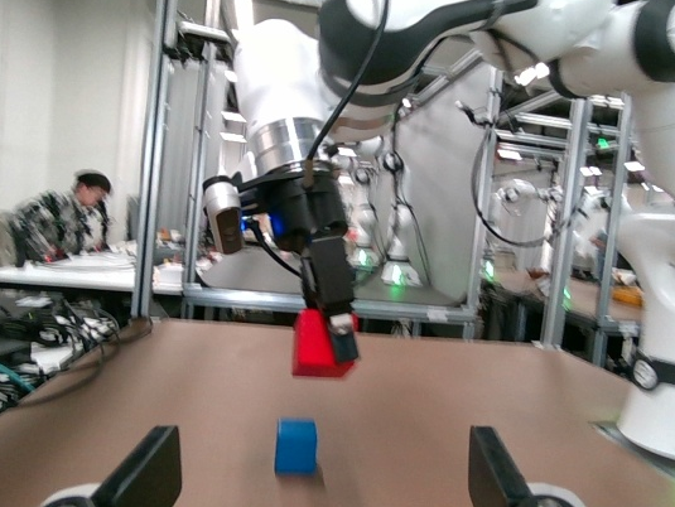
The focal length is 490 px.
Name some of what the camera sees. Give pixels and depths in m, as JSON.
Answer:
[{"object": "blue block", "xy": [298, 444], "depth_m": 0.607}]

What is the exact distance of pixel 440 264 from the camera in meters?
2.480

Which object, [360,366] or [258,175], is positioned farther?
[360,366]

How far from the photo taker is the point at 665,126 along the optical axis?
1.998 ft

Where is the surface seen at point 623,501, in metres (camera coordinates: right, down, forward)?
(0.361, 0.313, 0.598)

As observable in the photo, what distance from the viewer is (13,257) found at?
6.395 feet

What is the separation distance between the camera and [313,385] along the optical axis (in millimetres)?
930

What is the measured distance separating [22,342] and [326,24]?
87.2cm

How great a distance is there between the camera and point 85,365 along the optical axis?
91.9 centimetres

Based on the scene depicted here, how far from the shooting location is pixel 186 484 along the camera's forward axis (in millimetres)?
557

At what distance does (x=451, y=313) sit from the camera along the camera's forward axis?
2.044 m

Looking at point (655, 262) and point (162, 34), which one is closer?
point (655, 262)

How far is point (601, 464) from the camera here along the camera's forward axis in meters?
0.696

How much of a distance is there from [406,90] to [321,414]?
533 millimetres

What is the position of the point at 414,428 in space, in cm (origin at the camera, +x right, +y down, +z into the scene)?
(12.3, 27.8, 77.4)

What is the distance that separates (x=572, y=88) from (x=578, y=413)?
60.5cm

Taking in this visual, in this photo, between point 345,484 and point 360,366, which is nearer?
point 345,484

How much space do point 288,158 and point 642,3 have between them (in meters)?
0.457
